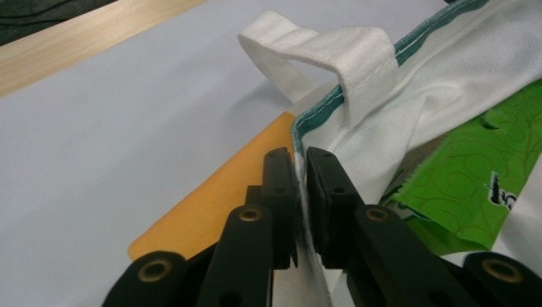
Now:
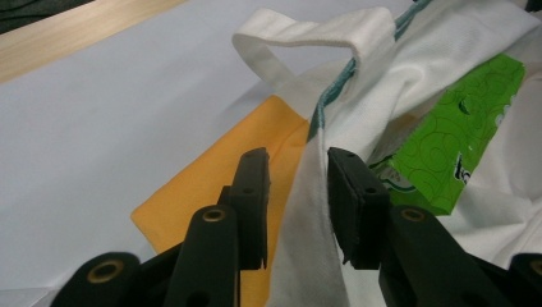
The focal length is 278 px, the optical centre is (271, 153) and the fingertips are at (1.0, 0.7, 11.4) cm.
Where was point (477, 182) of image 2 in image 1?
[525, 211]
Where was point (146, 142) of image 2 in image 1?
[151, 160]
